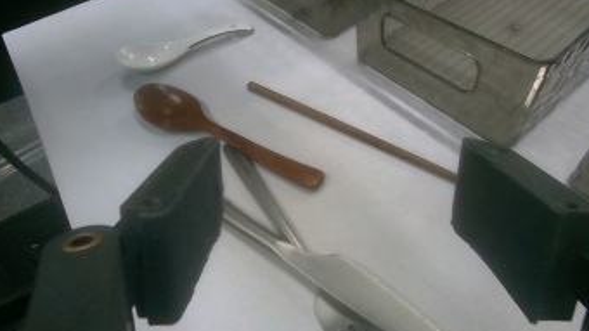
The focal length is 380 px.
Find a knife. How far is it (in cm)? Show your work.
Pixel: (336, 276)
Edge pixels: (322, 290), (344, 258)
Size in pixels = √((344 - 322)² + (290 - 258)²) = 39 px
Actual size ≈ 2.0 cm
Distance = focal length × actual size / size in pixels = 380 × 2.0 / 39 = 19.5 cm
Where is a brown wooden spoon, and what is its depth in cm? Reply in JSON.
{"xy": [168, 106], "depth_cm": 29.9}
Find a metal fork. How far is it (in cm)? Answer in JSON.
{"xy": [357, 326], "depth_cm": 19.2}
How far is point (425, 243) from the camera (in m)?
0.222
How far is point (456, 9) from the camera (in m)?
0.366
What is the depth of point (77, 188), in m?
0.280
